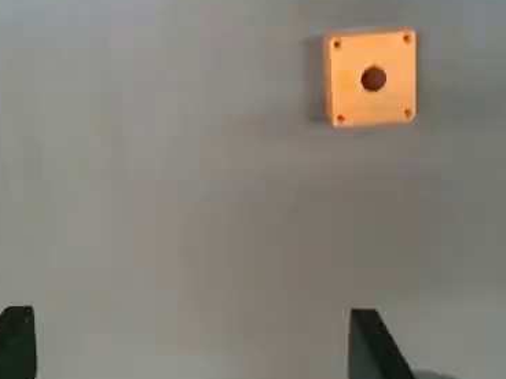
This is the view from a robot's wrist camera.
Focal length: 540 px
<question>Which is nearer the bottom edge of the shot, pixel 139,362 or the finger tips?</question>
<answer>pixel 139,362</answer>
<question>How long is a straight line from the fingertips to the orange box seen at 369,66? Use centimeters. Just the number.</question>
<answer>34.2</answer>
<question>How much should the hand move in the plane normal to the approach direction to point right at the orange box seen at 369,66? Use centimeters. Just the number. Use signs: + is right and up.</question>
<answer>(12.6, 7.8)</answer>
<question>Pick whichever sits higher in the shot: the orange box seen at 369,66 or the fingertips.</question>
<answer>the orange box seen at 369,66</answer>
